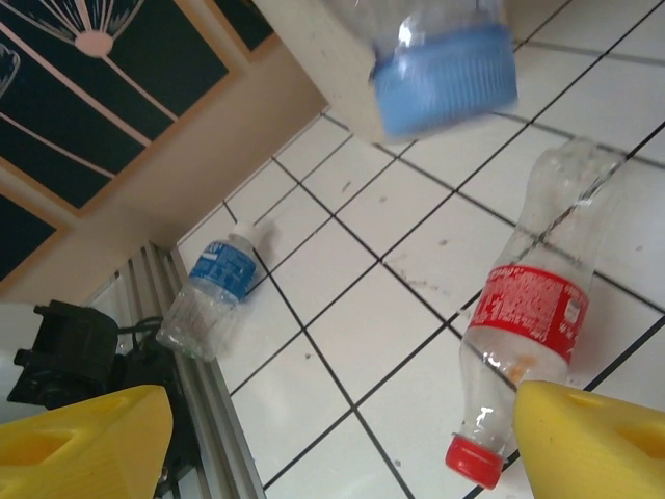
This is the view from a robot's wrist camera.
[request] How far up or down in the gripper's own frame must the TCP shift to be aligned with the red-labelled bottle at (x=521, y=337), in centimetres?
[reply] Move 7.5 cm down.
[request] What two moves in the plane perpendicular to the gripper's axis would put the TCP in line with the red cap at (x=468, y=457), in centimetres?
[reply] The in-plane displacement from the gripper axis to the red cap at (x=468, y=457) amounts to 7.3 cm right and 13.0 cm down.
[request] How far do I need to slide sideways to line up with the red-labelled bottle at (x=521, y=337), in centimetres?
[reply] 10.6 cm right, approximately.
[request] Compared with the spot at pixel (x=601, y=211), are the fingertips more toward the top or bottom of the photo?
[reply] The fingertips are nearer the bottom of the photo than the spot at pixel (x=601, y=211).
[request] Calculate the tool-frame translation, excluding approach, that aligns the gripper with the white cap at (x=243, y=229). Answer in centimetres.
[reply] It's 11.4 cm left and 12.9 cm down in the gripper's frame.
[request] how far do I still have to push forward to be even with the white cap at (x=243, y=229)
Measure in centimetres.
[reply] That'd be 40.4 cm.
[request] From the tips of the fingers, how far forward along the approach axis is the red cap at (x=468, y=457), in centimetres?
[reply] Roughly 8.4 cm.
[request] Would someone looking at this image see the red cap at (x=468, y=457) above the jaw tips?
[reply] No.
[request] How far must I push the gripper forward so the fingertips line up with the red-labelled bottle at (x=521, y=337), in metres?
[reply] Roughly 0.121 m ahead of the tips.
